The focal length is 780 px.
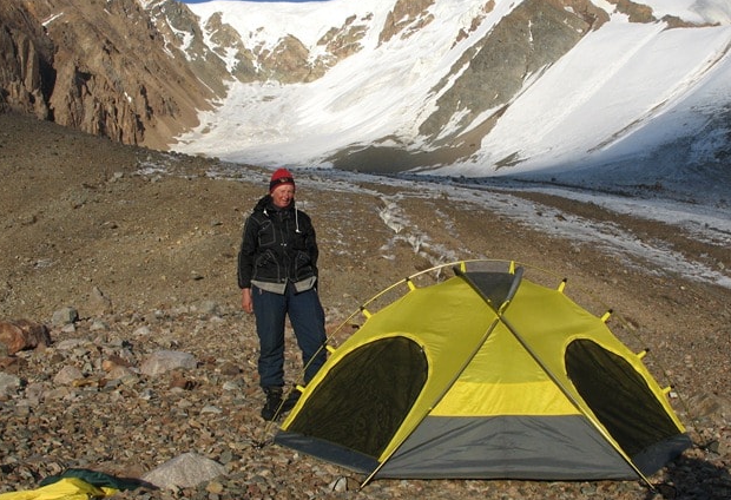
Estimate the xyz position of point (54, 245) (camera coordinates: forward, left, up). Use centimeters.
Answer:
(1697, 669, 10)

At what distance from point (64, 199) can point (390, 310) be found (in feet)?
46.0

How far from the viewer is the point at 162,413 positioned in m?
7.84

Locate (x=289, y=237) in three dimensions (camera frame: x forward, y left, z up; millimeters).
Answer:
(8041, 783, 129)

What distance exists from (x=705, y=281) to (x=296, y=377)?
41.7 ft

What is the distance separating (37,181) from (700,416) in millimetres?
17670

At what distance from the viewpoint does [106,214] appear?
1868 centimetres

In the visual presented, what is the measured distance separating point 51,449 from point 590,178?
52589 mm

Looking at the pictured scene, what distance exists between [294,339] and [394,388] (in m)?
4.61

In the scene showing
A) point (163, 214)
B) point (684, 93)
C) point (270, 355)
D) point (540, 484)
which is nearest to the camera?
point (540, 484)

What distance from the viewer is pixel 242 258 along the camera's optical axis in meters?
8.08

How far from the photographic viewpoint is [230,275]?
15051 millimetres

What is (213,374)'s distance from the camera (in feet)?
30.5

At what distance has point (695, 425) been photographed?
761 centimetres

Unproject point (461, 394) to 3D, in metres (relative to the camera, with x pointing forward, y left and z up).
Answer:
(6.76, -0.84, -1.25)

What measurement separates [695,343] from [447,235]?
7870 mm

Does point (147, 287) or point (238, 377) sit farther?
point (147, 287)

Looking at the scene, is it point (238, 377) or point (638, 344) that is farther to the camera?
point (638, 344)

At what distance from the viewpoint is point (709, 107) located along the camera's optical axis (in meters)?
63.4

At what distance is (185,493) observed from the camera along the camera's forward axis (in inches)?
235

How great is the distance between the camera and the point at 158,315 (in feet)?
41.3

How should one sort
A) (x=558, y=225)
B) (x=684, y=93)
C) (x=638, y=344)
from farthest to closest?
(x=684, y=93) > (x=558, y=225) > (x=638, y=344)

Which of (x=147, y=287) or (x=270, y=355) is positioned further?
(x=147, y=287)
